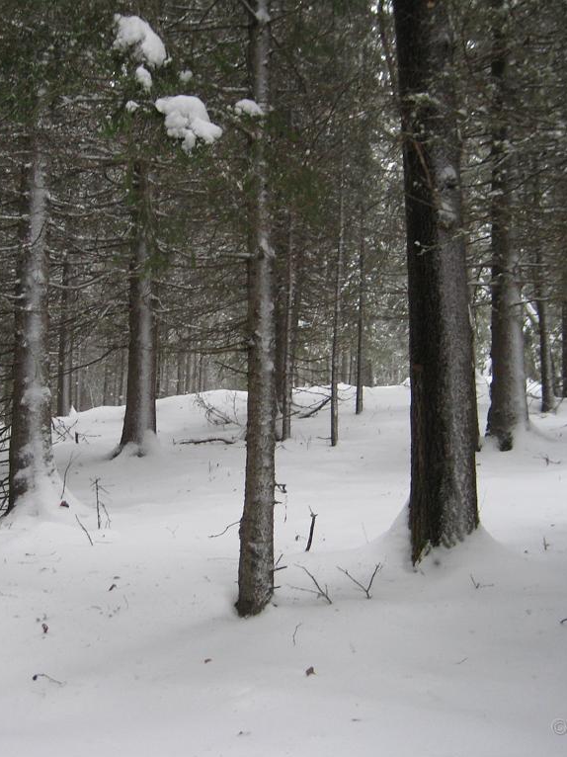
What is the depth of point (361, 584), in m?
5.348
